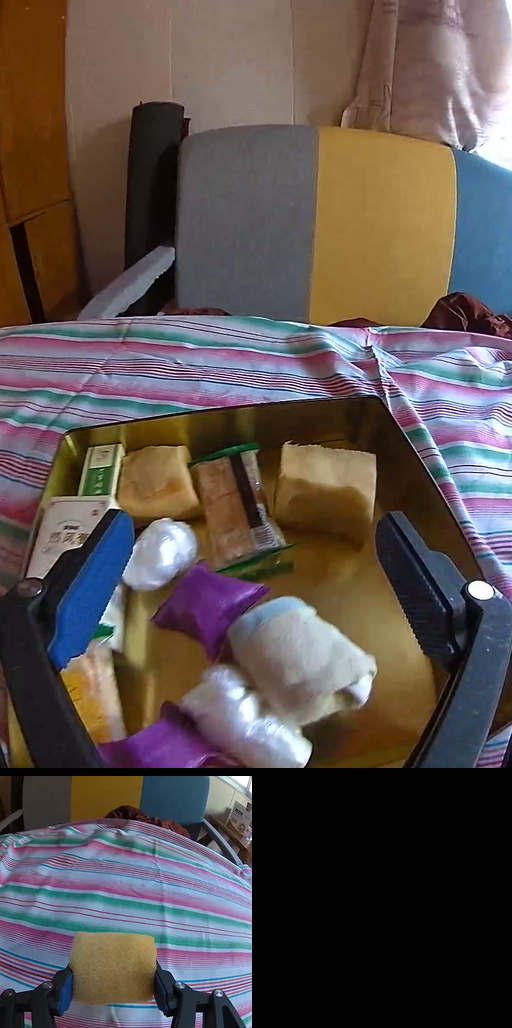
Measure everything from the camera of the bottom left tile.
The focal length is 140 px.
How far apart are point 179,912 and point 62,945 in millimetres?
164

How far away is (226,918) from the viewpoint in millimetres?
207

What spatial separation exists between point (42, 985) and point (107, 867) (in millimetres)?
196

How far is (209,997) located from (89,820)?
1.375ft

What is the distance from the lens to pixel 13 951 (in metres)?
0.12

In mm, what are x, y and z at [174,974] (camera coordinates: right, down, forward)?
(59, 82, 142)

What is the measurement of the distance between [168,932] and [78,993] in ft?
0.43

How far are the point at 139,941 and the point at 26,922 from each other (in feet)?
0.48

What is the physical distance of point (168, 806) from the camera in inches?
23.83

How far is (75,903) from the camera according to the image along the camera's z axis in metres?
0.18

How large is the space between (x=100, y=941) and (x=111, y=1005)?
0.07m

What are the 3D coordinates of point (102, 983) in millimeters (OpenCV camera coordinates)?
(-15, 55, 82)

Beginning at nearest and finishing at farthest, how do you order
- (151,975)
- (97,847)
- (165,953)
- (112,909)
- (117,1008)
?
(151,975), (117,1008), (165,953), (112,909), (97,847)

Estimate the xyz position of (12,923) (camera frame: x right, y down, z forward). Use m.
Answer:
(-0.152, 0.024, 0.140)

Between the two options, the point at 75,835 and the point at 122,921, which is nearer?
the point at 122,921

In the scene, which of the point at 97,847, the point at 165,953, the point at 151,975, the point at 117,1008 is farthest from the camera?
the point at 97,847

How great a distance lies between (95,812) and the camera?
659mm

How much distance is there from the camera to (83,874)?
21.0cm

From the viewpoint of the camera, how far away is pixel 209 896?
0.750ft

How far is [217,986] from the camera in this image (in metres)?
0.14

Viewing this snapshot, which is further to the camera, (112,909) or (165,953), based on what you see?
(112,909)

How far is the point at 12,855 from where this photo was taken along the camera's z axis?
0.745 ft

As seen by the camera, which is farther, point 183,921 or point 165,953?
point 183,921
